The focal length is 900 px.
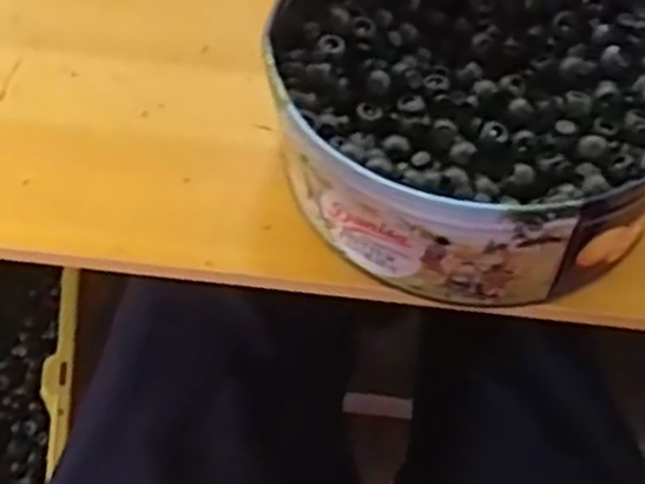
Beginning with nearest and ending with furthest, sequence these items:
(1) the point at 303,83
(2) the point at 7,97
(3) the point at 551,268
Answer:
(3) the point at 551,268
(1) the point at 303,83
(2) the point at 7,97

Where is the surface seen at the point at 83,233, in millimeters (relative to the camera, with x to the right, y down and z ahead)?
(-111, -4, 428)

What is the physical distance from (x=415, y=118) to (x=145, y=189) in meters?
0.134

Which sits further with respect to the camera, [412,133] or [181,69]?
[181,69]

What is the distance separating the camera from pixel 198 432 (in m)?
0.480

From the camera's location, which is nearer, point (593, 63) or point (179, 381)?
point (593, 63)

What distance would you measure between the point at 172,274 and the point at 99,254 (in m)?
0.035

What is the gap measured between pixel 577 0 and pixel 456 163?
0.384 ft

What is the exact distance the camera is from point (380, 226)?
0.376m

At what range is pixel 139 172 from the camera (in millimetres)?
446

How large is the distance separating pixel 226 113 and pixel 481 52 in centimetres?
13.2

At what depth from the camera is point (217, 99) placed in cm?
46.8

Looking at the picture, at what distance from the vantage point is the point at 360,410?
33.26 inches

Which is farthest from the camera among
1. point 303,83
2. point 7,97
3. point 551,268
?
point 7,97

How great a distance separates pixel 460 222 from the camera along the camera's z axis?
1.169ft

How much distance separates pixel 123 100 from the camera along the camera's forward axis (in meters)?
0.467

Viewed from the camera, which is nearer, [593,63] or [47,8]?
[593,63]

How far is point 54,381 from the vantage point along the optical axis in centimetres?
70.4

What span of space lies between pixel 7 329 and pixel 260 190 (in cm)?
46.5

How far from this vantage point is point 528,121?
42.5cm

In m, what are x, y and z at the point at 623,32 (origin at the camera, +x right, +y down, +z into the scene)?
(0.150, -0.104, 0.440)

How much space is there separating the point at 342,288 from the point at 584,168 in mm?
121

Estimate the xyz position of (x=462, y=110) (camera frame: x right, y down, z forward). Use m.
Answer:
(0.068, -0.063, 0.430)
